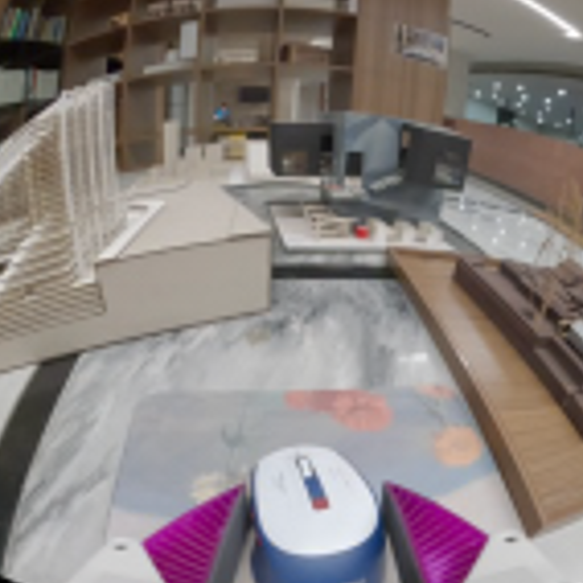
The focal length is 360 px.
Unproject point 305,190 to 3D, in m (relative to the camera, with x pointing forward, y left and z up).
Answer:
(0.900, -0.035, 0.260)

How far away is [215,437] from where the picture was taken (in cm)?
23.3

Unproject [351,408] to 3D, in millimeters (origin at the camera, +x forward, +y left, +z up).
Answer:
(261, -45, -88)

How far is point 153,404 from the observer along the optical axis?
258 millimetres

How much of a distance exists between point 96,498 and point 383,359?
0.265 metres

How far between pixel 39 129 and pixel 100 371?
0.238 m

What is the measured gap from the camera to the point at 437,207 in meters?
0.596

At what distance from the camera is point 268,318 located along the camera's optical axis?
0.375 meters

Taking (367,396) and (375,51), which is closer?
(367,396)

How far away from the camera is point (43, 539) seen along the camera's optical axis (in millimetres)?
140

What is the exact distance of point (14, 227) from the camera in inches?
12.78

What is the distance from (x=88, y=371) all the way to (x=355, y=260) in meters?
0.383

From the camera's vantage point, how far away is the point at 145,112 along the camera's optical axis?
2468 mm

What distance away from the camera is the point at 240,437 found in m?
0.233

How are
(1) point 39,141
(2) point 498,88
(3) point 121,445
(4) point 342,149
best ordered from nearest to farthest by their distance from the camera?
(3) point 121,445 → (1) point 39,141 → (4) point 342,149 → (2) point 498,88

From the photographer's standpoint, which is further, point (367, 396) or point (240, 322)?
point (240, 322)

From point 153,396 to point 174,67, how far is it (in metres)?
2.704

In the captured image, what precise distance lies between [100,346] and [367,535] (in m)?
0.308

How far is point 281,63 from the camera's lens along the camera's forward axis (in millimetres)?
2321

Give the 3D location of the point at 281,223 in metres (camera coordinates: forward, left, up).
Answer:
(0.625, 0.018, 0.120)

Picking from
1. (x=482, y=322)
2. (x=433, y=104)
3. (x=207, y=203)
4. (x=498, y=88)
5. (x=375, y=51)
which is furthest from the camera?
(x=498, y=88)

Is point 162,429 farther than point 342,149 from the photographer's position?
No

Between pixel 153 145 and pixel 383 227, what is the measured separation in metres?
2.586
